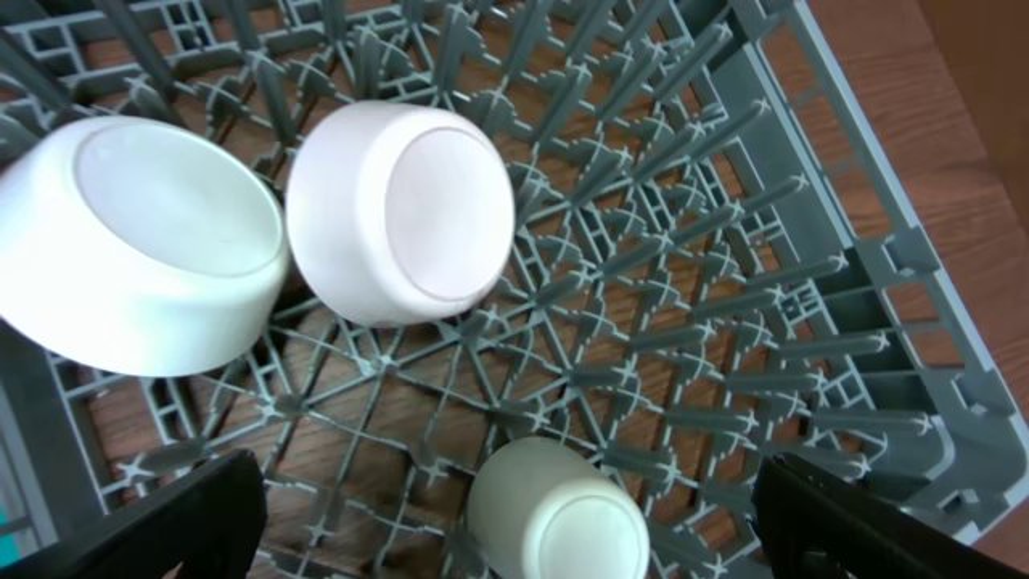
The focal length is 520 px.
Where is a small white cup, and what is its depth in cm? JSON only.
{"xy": [397, 192], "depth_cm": 22.5}
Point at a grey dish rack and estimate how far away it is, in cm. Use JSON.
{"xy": [687, 340], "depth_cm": 29.1}
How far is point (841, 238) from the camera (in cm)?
34.9
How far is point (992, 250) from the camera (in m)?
0.45
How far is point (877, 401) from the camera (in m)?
0.38
